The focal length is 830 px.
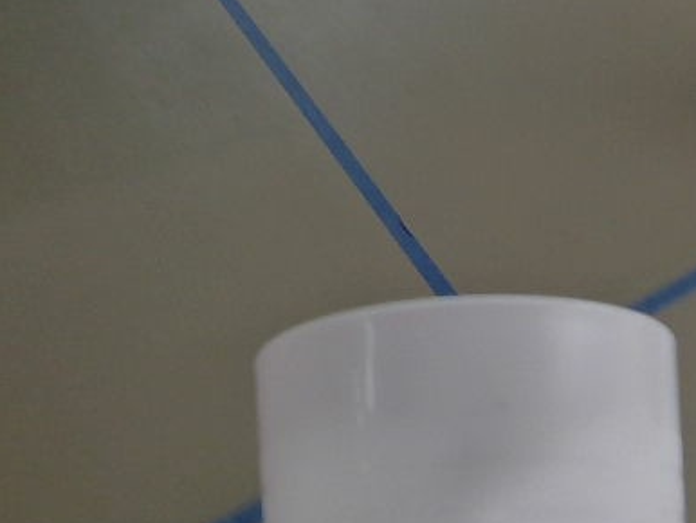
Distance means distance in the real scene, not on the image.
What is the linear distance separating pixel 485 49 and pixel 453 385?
39.8 centimetres

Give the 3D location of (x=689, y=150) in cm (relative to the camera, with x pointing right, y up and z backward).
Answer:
(20.1, 6.5, -48.0)

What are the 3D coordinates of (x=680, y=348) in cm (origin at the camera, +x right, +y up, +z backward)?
(16.2, -4.3, -39.5)

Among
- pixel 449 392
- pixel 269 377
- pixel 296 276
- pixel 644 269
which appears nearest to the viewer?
pixel 449 392

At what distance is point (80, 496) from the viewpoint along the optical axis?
11.95 inches

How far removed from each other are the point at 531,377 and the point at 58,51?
1.181 feet

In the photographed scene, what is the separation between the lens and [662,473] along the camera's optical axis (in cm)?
13.6

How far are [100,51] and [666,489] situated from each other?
369mm

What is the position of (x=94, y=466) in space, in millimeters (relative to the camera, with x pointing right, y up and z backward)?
(-92, -75, -311)

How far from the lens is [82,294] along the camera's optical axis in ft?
1.142

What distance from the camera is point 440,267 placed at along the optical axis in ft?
1.292

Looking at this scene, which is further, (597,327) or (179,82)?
(179,82)

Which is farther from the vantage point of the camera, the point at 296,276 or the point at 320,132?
the point at 320,132

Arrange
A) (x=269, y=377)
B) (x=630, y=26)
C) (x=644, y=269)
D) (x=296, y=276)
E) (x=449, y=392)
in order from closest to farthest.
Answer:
(x=449, y=392) < (x=269, y=377) < (x=296, y=276) < (x=644, y=269) < (x=630, y=26)

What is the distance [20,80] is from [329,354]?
0.322 m

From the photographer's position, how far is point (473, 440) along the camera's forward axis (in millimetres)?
126

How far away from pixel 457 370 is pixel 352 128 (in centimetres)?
31.6

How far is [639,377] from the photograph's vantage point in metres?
0.138

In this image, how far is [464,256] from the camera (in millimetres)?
401

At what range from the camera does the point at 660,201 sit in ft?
1.481

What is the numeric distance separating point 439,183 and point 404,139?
3.2 cm

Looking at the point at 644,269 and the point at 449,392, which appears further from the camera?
the point at 644,269

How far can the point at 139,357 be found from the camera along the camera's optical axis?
33.8 cm
